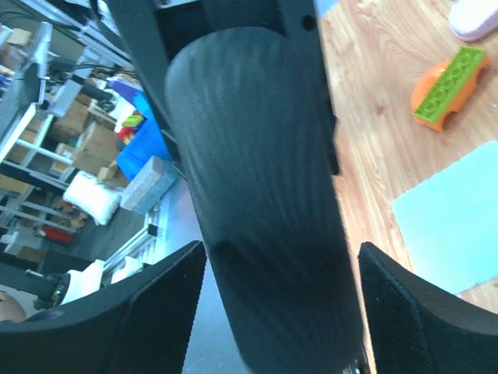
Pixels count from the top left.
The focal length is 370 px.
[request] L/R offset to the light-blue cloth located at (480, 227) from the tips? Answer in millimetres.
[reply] 192 mm to the right
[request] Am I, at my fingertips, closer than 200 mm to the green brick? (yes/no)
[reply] no
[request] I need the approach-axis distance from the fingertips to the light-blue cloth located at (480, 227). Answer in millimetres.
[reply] 138 mm
